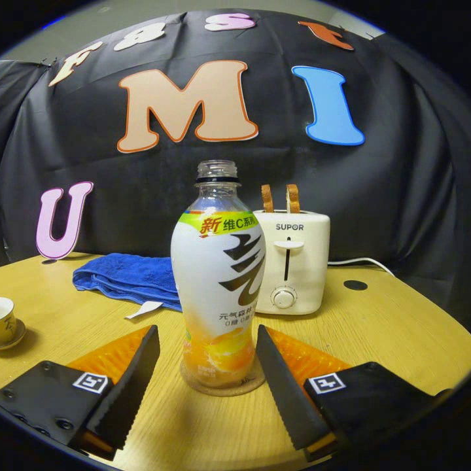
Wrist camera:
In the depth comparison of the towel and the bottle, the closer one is the bottle.
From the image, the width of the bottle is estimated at 0.056 metres.
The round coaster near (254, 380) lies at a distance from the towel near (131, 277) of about 0.335 metres.
